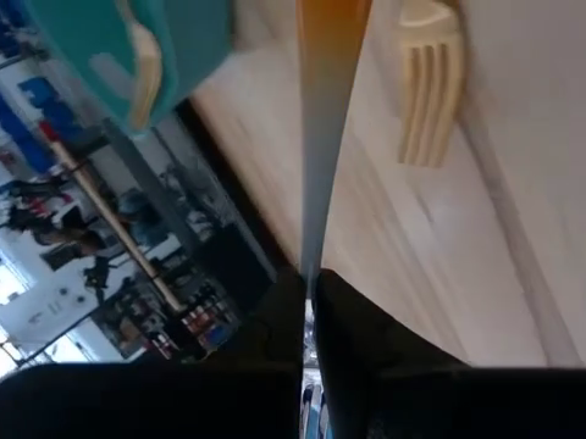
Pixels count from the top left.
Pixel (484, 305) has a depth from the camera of 20.8 cm.
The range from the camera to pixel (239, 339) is 6.6 cm.
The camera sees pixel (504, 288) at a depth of 19.0 cm.
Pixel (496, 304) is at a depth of 20.1 cm.
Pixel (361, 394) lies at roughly 6.6 cm from the camera.
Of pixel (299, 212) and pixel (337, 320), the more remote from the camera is pixel (299, 212).
